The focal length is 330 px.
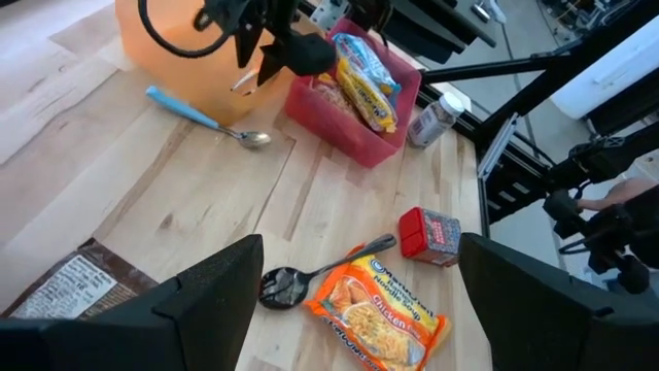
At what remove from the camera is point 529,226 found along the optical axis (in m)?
2.258

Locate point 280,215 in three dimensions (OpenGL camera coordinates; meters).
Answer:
(-0.063, -0.033, -0.405)

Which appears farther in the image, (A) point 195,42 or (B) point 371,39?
(B) point 371,39

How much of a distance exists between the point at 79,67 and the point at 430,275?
512 mm

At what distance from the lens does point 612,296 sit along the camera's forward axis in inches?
2.56

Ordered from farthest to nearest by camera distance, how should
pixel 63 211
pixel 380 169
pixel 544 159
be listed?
1. pixel 544 159
2. pixel 380 169
3. pixel 63 211

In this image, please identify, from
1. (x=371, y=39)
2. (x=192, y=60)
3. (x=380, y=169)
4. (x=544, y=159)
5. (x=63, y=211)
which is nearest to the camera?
(x=63, y=211)

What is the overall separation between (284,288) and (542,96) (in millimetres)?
616

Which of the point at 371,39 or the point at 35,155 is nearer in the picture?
the point at 35,155

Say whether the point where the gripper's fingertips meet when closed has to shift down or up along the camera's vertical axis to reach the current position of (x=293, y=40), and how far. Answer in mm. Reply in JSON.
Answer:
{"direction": "up", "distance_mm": 185}

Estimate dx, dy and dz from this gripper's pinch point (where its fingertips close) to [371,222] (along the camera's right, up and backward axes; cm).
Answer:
(4.5, -2.8, -36.3)

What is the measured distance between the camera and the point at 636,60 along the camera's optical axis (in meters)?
3.377

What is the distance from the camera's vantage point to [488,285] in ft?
0.292

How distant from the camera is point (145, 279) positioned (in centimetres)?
30.0

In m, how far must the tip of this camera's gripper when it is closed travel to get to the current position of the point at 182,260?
0.271

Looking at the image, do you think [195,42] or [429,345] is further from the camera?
[195,42]

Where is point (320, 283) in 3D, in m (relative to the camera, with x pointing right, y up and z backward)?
(-0.013, -0.109, -0.383)

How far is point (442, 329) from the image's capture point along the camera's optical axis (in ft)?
1.306

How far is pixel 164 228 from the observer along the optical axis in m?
0.331

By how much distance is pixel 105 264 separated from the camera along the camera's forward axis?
0.289 metres

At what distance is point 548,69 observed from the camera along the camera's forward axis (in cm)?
60.6

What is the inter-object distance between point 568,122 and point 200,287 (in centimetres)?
483.8

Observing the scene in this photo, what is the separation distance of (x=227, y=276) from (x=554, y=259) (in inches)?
103.68

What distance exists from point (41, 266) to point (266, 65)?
1.009 feet

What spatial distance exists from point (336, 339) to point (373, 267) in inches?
3.62

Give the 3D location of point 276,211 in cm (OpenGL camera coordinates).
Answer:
(-6.8, -2.8, -40.6)

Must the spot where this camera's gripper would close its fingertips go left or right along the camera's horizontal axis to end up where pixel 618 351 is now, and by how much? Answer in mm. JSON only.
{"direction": "right", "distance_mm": 36}
